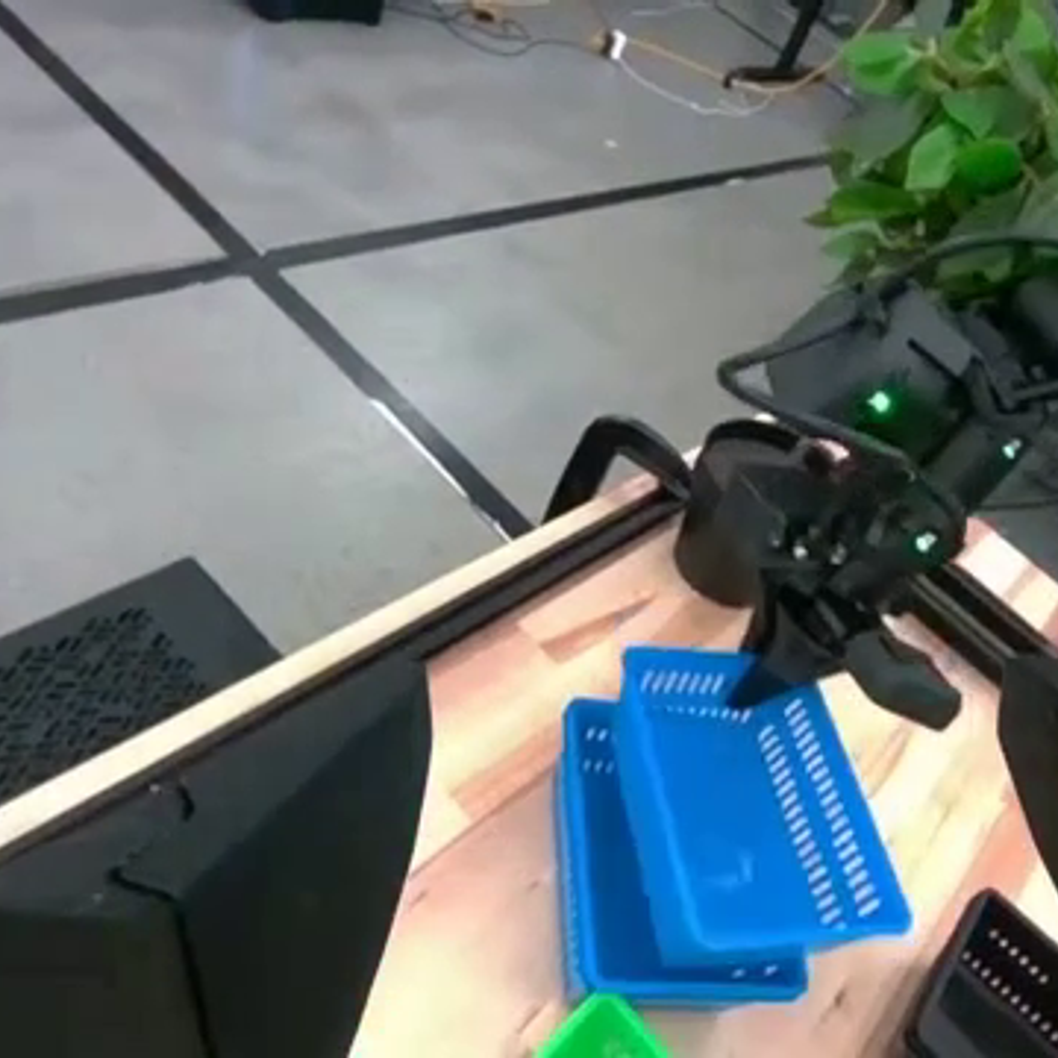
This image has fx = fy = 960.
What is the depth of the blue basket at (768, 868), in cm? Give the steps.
Physical size ≈ 15.4 cm
Edges: (718, 655), (790, 952)
Size in the image = √((790 − 718)² + (952 − 655)²) = 306 px
Distance = focal length × physical size / size in the image = 960 × 15.4 / 306 = 48.3 cm
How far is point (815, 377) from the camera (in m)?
0.415
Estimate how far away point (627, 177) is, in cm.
345.2
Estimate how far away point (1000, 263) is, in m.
0.449
